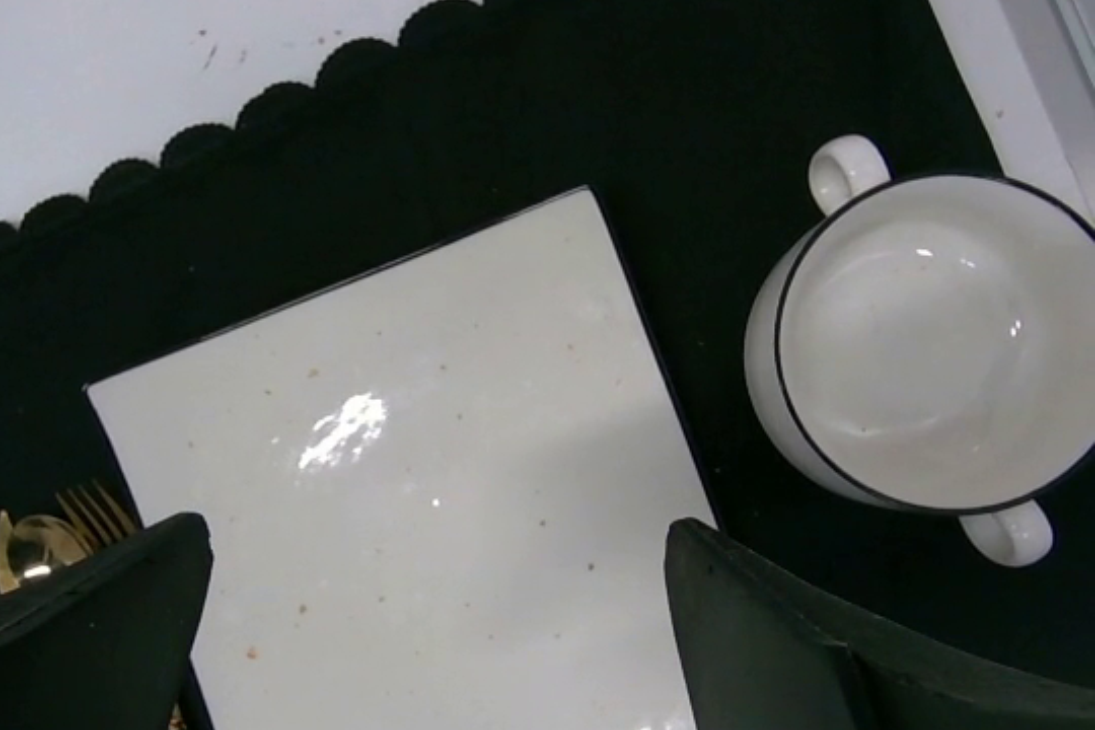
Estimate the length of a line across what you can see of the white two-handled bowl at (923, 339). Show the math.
Physical size ~ 10.6 cm
Edges: (868, 503), (1007, 181)
Apparent size = sqrt((1007 - 868)**2 + (503 - 181)**2) = 351 px
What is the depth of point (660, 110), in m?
0.297
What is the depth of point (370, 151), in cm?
31.4
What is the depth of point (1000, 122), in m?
0.293
